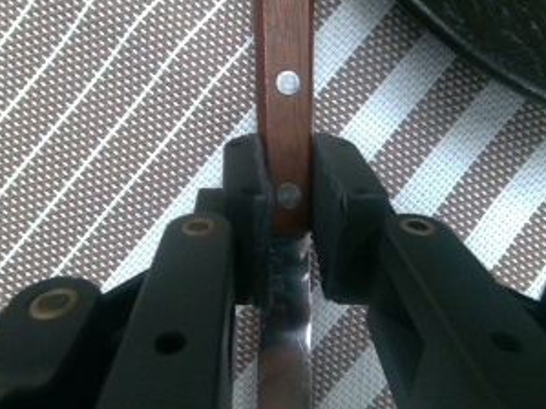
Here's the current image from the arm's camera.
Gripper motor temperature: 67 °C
[request] The spot at pixel column 367, row 59 is how far from the camera, in cm?
[reply] 10.9
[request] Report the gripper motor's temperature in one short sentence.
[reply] The gripper motor's temperature is 67 °C.
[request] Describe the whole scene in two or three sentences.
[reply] A black two-fingered gripper is closed around a utensil with a brown handle and a shiny metal part. Beneath it is a woven surface with brown-grey and white stripes. The edge of a dark, rounded object shows in the upper right corner.
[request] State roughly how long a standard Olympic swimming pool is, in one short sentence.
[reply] A standard Olympic swimming pool is 50 metres long.
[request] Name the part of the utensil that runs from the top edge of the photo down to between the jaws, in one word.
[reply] Handle
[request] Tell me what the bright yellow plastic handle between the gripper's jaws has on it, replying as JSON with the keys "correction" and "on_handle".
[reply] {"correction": "The handle is brown and looks like wood, not bright yellow plastic.", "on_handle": "two round silver-coloured rivets"}
[request] Does the spot at pixel column 258, row 10 fall at a range of less than 16cm from the camera?
[reply] yep
[request] What is the distance between the knife seen at column 285, row 104 and the spot at pixel column 464, row 251, measured point to point, in cm?
[reply] 4.9
[request] whats closer to the camera the spot at pixel column 464, row 251 or the striped mat seen at column 37, row 125
[reply] spot at pixel column 464, row 251
